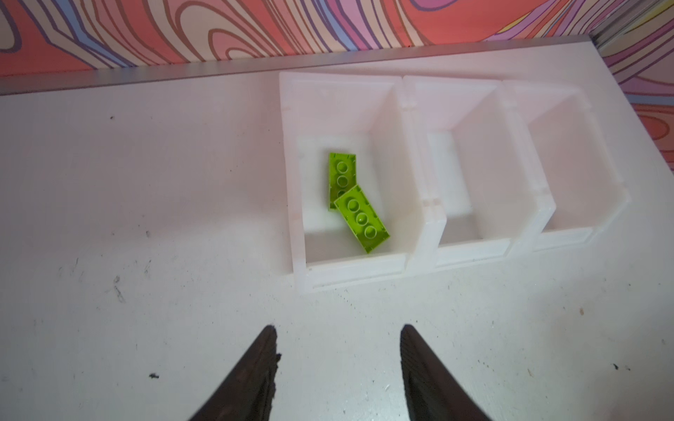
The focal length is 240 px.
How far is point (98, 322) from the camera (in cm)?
20.3
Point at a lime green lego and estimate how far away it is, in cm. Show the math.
Position in the image: (352, 204)
Edges: (345, 192), (378, 245)
Size in pixels = √((378 − 345)² + (245 − 192)²) = 62 px
Physical size ≈ 6.4 cm
Depth = focal length × physical size ÷ size in pixels = 240 × 6.4 ÷ 62 = 24.8 cm
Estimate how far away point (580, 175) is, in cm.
29.1
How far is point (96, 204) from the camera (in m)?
0.227
